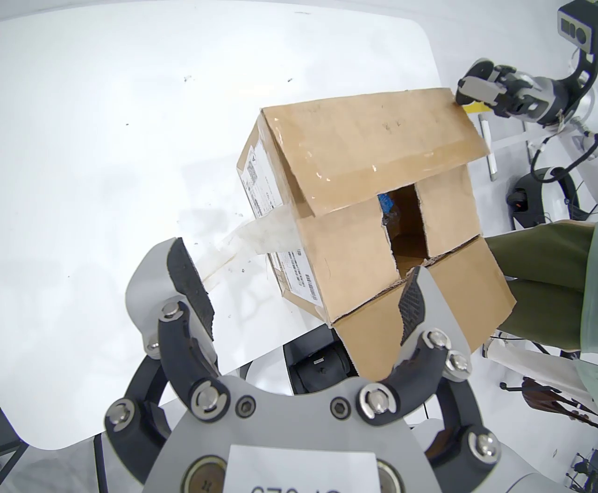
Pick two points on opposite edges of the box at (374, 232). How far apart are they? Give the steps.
True span ≈ 28.6 cm
Endpoints: (351, 96), (393, 340)
Apparent span = √((393 - 351)² + (340 - 96)²) = 248 px
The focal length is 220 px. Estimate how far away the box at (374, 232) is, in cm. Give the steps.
Distance from the camera = focal length × true span / apparent span = 220 × 28.6 / 248 = 25.4 cm
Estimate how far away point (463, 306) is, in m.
0.298
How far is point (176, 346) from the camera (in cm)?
7.2
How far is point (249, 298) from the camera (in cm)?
37.3
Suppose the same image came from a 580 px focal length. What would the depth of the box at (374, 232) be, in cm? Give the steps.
Distance from the camera = focal length × true span / apparent span = 580 × 28.6 / 248 = 66.9 cm
